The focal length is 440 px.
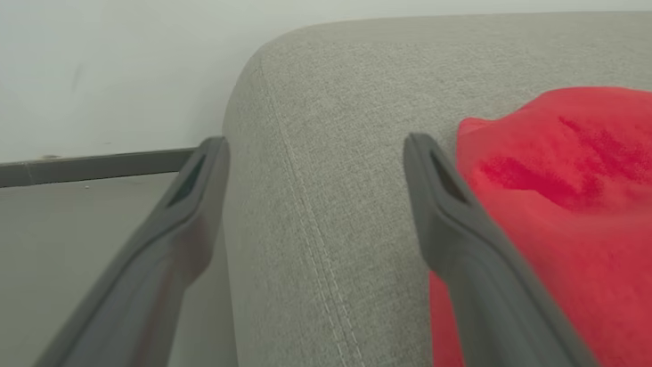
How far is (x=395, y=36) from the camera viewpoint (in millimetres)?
388

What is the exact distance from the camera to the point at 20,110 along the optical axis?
2.025ft

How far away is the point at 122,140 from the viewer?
0.70 m

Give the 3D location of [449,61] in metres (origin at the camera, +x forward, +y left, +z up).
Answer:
(0.343, -0.095, 0.095)

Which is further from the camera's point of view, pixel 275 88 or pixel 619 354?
pixel 275 88

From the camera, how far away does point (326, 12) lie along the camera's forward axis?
633 mm

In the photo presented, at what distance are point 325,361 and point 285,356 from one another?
36mm

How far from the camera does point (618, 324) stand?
113mm

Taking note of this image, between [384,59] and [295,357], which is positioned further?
[384,59]

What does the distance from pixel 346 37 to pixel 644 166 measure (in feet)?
0.88

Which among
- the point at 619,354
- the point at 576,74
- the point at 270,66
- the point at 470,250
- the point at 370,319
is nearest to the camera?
the point at 470,250

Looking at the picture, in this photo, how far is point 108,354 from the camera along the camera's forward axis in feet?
0.20

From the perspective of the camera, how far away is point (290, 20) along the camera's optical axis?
0.63 metres

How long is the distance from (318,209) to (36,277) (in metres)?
0.53

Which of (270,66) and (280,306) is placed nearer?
(280,306)

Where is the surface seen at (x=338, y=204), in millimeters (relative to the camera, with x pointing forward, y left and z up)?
(248, -7, -12)

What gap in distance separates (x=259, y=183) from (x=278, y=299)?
0.09m

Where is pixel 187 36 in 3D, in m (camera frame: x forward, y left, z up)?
(0.611, 0.198, 0.211)

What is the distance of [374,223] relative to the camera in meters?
0.23

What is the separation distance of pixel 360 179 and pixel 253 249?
0.09 m

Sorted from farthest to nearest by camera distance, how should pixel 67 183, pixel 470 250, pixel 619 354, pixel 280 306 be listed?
1. pixel 67 183
2. pixel 280 306
3. pixel 619 354
4. pixel 470 250

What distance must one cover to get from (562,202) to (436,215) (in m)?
0.11

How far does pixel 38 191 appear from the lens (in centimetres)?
69.4
